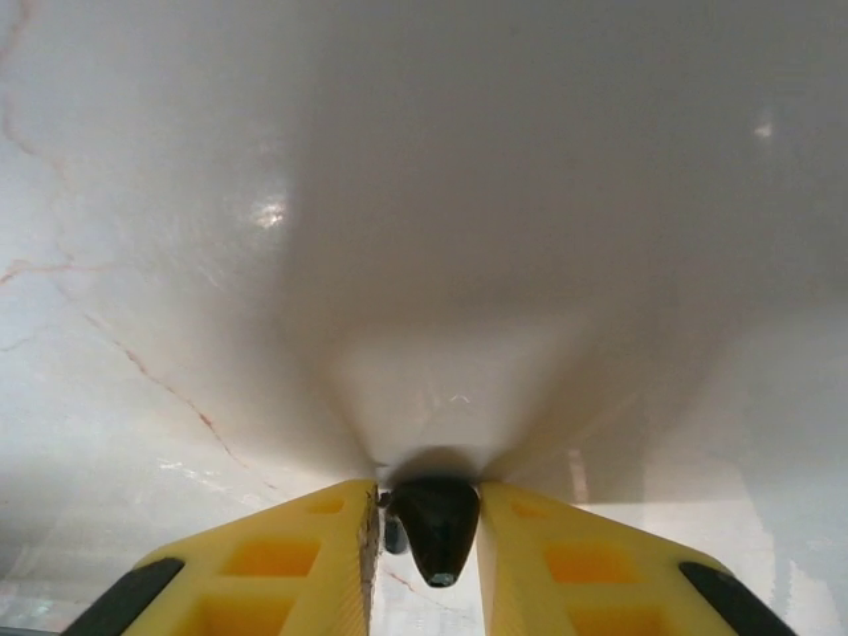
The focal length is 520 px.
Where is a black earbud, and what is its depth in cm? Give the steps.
Position in the image: (435, 520)
Opposite edges: (429, 476), (429, 586)
Size in pixels = 586 − 476 = 110 px
Physical size ≈ 1.7 cm
Distance = focal length × physical size / size in pixels = 520 × 1.7 / 110 = 8.0 cm
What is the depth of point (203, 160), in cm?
5.0
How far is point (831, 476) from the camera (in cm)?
7.5
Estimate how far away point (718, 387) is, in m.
0.064
